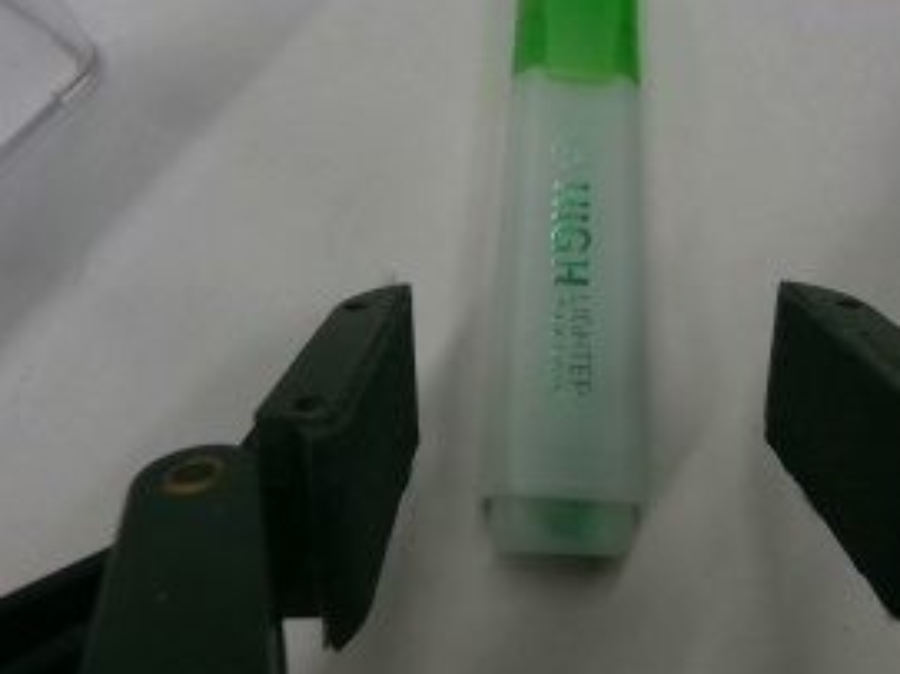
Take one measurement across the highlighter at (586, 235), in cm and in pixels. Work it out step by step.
True size ~ 2.3 cm
Edges: (503, 235), (642, 235)
Apparent size = 642 - 503 = 139 px
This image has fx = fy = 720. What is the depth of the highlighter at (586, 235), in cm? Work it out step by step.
Distance from the camera = focal length * true size / apparent size = 720 * 2.3 / 139 = 11.9 cm
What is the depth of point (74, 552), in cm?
10.6
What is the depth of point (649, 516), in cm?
11.7
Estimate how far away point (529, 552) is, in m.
0.11
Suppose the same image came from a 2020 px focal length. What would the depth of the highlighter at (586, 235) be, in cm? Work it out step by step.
Distance from the camera = focal length * true size / apparent size = 2020 * 2.3 / 139 = 33.4 cm
